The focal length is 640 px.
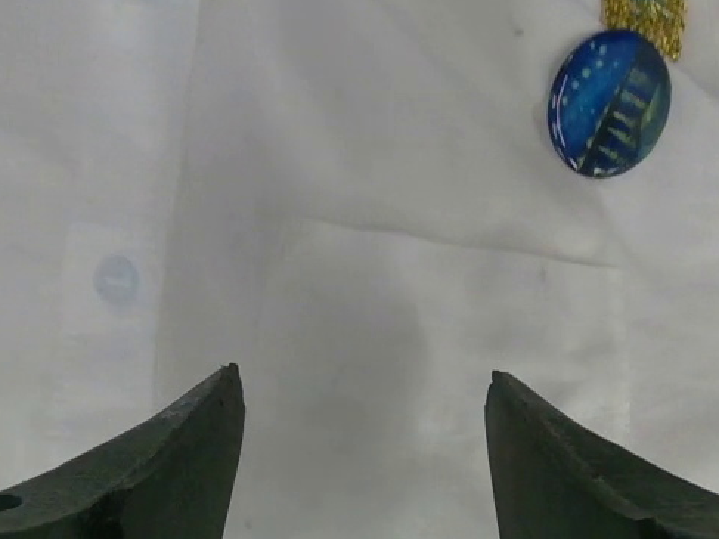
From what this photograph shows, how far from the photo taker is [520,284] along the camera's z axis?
0.188 meters

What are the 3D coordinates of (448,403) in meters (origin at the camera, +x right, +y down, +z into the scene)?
(0.026, 0.039, 0.182)

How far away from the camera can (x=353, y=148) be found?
184 millimetres

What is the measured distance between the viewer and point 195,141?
178 mm

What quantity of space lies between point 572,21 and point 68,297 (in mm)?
159

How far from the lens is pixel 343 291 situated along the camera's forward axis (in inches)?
7.15

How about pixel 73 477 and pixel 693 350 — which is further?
pixel 693 350

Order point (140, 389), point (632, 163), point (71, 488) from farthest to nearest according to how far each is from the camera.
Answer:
point (632, 163) → point (140, 389) → point (71, 488)

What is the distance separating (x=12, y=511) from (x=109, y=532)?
1.1cm

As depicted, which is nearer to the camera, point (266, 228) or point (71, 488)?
point (71, 488)

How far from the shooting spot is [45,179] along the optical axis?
6.69 inches

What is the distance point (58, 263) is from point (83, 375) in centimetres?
3.0

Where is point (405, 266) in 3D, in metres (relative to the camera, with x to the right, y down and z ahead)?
(0.013, -0.001, 0.184)

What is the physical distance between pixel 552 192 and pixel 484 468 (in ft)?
0.274

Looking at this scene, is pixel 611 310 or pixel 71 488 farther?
pixel 611 310

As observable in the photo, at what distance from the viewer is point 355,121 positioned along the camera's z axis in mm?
183

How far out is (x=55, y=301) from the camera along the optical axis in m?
0.168

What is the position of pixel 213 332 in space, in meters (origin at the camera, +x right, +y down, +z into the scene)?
(-0.040, 0.017, 0.174)

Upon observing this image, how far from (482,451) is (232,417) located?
3.29 inches

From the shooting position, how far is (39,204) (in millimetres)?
169

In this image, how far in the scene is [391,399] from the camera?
0.592 ft

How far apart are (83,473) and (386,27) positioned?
140 millimetres

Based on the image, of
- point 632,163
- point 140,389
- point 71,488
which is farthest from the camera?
point 632,163
